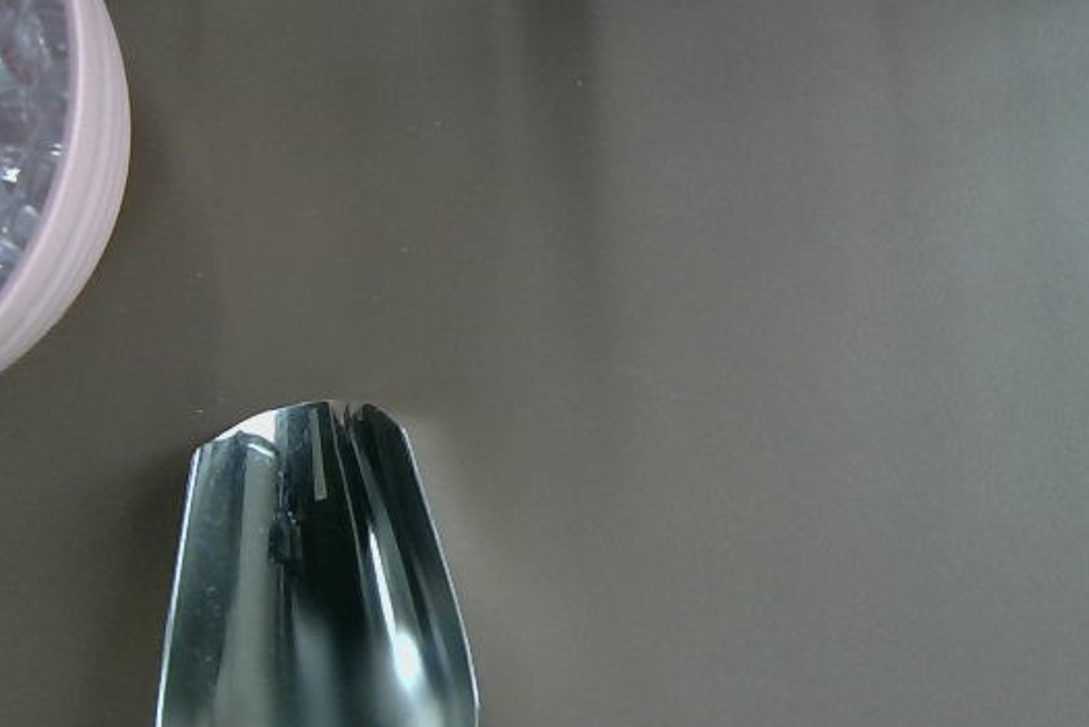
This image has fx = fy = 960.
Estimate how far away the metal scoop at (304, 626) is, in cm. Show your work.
True span ≈ 9.0 cm
Opposite edges: (168, 626), (460, 626)
Span in the image = 460 − 168 = 292 px
Distance from the camera = focal length × true span ÷ span in the image = 960 × 9.0 ÷ 292 = 29.6 cm
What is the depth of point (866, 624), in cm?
32.1
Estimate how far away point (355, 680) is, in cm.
30.2
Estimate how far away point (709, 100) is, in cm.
33.0
